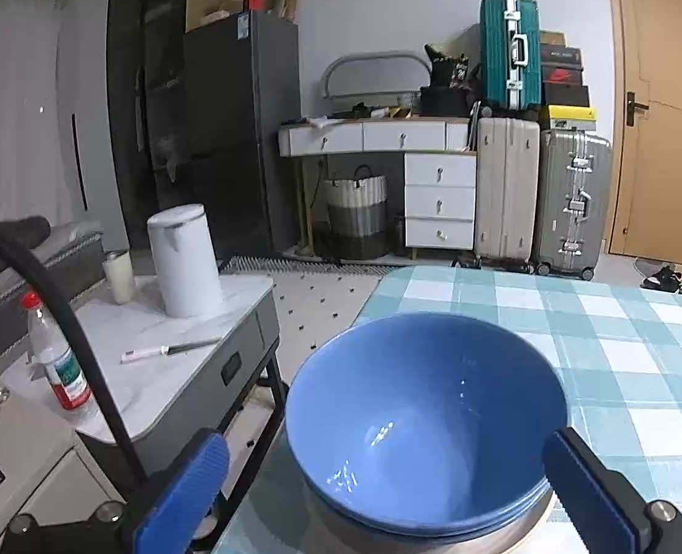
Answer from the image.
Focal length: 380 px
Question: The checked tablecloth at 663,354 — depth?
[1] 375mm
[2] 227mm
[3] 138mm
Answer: [1] 375mm

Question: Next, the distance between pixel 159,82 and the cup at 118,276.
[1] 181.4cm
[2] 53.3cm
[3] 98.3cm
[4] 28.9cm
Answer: [1] 181.4cm

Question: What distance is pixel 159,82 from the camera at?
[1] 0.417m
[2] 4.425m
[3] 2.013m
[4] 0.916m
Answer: [3] 2.013m

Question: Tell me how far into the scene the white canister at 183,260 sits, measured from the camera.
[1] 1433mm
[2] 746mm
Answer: [2] 746mm

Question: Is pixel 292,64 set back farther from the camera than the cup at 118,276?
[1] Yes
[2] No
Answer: [1] Yes

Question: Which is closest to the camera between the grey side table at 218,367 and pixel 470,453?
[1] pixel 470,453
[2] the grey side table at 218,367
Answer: [1] pixel 470,453

